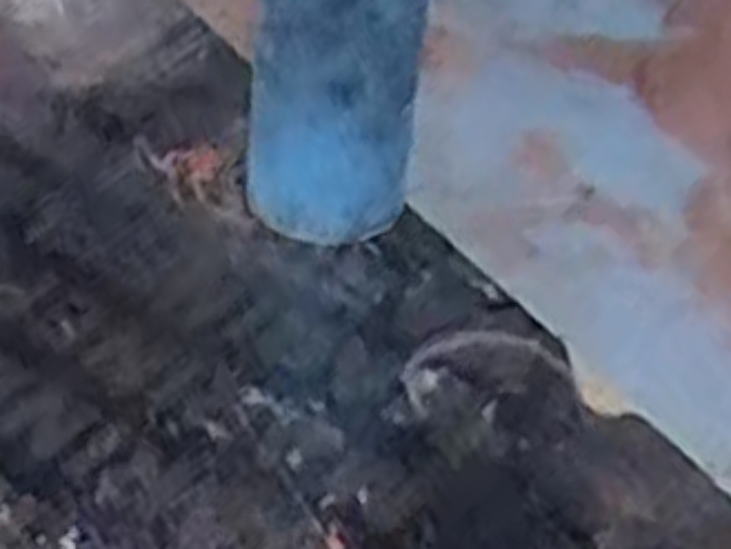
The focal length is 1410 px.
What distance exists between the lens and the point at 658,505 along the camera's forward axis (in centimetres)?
50.8

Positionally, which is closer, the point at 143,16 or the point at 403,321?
the point at 403,321

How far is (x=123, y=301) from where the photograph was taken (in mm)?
564

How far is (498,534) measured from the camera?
1.613 ft

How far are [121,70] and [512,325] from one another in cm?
24.7

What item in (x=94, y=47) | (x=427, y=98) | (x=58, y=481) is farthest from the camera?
(x=427, y=98)

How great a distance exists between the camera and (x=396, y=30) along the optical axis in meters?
0.548

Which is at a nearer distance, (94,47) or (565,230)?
(94,47)

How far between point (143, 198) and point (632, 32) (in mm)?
1625

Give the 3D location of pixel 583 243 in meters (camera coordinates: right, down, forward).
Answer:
(0.235, -0.034, 1.539)

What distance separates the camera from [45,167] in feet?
2.056

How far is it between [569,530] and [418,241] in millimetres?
165

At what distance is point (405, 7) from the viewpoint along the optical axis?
543 mm

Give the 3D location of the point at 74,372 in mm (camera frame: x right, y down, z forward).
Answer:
(-111, 37, 532)

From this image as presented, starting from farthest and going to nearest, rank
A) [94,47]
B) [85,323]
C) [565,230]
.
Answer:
[565,230], [94,47], [85,323]

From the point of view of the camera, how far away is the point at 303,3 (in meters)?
0.537

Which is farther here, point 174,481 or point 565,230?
point 565,230

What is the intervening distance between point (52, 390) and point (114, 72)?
0.217 metres

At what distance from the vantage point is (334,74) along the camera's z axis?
1.815 ft

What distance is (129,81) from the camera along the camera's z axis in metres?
0.680

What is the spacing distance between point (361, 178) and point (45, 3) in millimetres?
248

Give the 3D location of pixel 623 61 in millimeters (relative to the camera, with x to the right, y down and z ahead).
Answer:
(397, -330, 2185)

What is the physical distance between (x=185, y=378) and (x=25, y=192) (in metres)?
0.135
